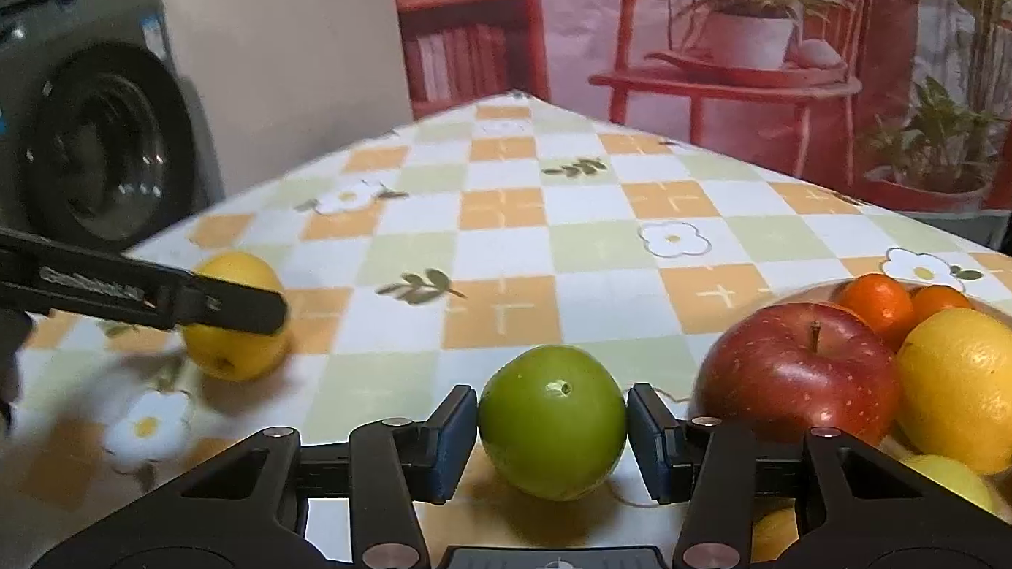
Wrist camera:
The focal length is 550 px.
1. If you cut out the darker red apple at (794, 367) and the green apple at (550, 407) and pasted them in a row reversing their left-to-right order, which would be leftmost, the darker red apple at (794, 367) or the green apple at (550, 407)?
the darker red apple
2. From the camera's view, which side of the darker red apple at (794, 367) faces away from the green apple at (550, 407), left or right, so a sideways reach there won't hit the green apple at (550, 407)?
right
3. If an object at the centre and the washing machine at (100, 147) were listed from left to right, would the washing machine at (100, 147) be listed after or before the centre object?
before
